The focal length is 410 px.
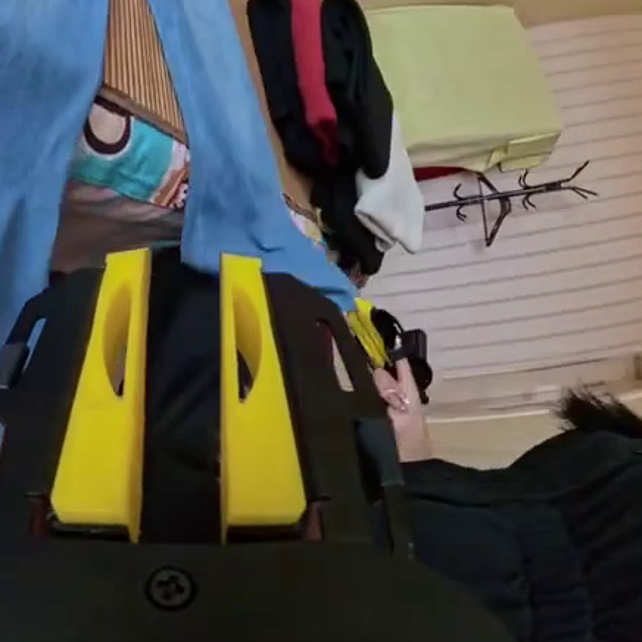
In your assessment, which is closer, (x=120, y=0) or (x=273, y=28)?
(x=120, y=0)

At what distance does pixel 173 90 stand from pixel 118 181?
0.13 metres

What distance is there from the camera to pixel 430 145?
228.7 cm

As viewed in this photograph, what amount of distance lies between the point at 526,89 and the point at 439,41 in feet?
1.98

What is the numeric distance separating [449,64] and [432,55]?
0.390ft

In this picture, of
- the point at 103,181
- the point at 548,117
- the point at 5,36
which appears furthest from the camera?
the point at 548,117

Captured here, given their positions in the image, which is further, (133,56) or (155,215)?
(155,215)

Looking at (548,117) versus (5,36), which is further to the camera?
(548,117)

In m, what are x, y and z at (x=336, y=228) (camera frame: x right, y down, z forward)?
(0.038, -0.200, 0.919)

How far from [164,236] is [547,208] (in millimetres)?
2827

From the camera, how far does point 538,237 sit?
266.1 centimetres

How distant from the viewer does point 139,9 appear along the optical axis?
329mm

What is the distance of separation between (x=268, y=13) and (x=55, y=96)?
0.61 m

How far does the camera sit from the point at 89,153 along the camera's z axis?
0.29m

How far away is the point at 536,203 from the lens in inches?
103.83

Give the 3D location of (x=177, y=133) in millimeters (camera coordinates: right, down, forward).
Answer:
(-144, -199, 392)

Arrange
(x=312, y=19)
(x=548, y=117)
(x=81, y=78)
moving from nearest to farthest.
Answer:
(x=81, y=78) < (x=312, y=19) < (x=548, y=117)

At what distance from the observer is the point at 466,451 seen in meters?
1.59

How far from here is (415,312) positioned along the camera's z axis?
2884 millimetres

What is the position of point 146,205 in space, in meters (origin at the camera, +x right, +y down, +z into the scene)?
(-0.183, -0.123, 0.404)

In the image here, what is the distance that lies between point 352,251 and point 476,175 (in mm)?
1976

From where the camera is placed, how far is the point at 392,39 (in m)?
2.23

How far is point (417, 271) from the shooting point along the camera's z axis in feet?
9.33
